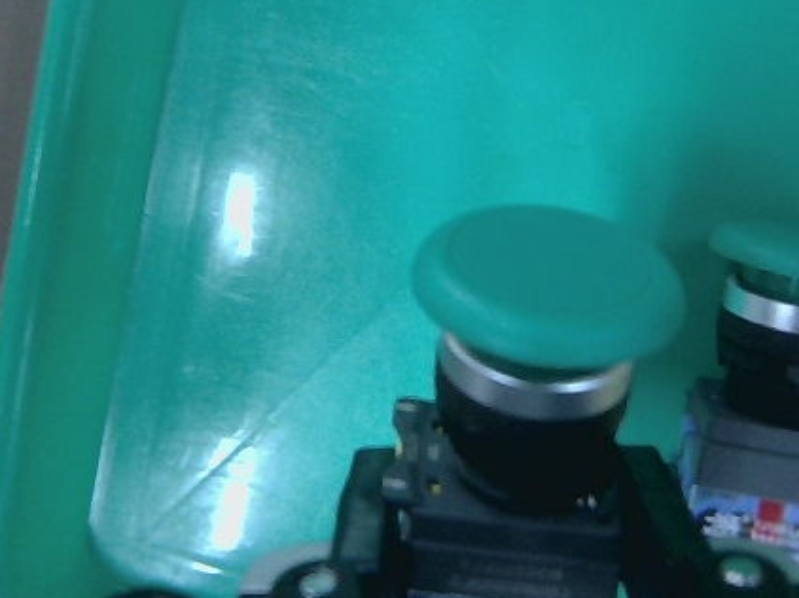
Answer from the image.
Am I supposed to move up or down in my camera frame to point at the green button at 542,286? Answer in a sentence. In the wrist camera frame, the gripper points at the green button at 542,286 by going up.
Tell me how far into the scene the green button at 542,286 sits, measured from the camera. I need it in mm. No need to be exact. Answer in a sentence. The camera sees the green button at 542,286 at a depth of 129 millimeters.
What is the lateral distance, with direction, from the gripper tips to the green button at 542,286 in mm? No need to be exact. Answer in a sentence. The lateral move that lines the hand up with the green button at 542,286 is 4 millimeters right.
